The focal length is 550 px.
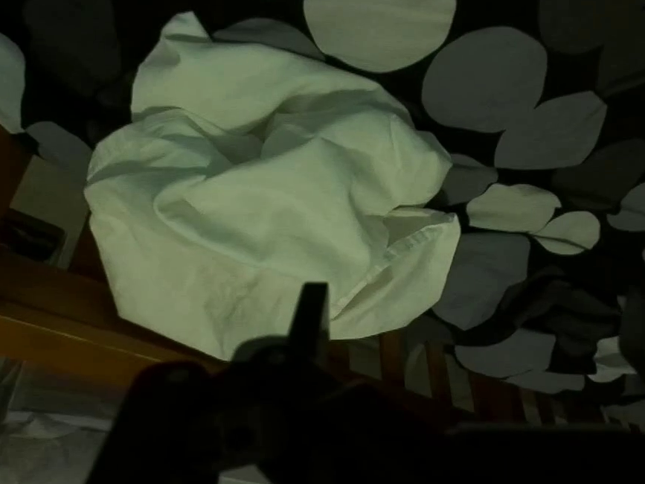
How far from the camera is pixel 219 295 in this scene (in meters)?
0.473

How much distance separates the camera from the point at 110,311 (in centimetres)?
49.6

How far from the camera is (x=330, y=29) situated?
0.386m

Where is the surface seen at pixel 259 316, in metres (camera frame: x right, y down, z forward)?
(-0.051, 0.060, 0.451)

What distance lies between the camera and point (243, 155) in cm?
42.0

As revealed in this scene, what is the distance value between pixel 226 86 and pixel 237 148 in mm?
46

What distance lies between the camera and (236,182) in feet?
1.223

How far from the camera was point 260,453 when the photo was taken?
0.117 m

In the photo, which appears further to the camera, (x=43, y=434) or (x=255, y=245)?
(x=43, y=434)

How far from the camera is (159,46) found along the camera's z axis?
392mm

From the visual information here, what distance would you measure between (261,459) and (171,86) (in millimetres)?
334

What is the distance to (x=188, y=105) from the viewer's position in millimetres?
405

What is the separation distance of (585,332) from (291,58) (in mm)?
512

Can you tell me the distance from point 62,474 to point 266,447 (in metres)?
1.635

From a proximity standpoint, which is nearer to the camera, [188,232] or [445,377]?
[188,232]

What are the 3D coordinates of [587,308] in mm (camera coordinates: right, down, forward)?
(322, 81, 638)

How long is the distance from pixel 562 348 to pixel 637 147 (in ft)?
1.036

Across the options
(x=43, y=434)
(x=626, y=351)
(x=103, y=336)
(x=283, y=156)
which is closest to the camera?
(x=626, y=351)

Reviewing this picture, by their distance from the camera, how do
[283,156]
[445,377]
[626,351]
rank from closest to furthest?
[626,351] → [283,156] → [445,377]

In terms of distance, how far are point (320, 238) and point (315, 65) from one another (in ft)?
0.413

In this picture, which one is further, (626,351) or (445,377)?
(445,377)

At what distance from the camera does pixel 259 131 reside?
0.426 m

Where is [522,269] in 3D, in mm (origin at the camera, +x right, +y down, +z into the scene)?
(218, 30, 578)
